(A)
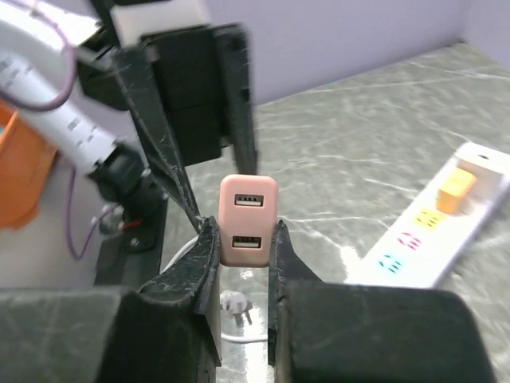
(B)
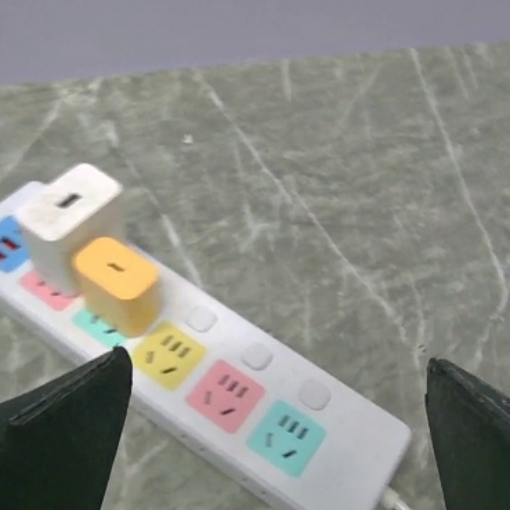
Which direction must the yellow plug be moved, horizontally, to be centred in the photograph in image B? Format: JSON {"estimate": "right"}
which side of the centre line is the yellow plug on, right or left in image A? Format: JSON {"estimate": "right"}
